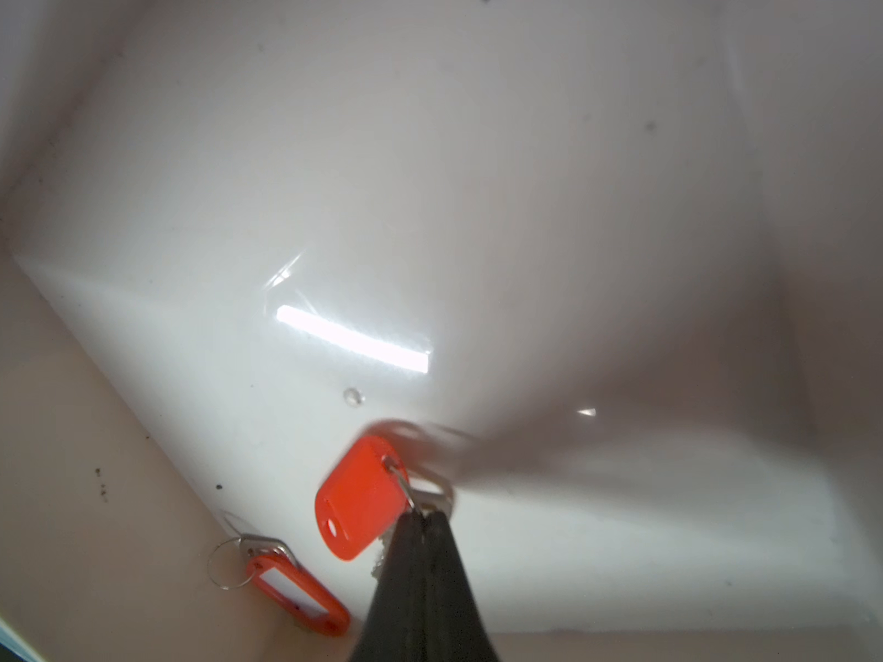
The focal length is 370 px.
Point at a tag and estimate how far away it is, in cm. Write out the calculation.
Position in the image: (289, 585)
Endpoints: (255, 557), (345, 630)
Size in the image = sqrt((345 - 255)^2 + (630 - 557)^2) = 116 px
Real size: about 4.7 cm
Depth = focal length * real size / size in the image = 370 * 4.7 / 116 = 15.0 cm
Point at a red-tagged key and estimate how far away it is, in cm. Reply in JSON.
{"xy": [362, 502], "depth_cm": 10.7}
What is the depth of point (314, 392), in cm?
10.5
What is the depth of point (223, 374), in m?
0.11
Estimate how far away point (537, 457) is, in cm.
9.3
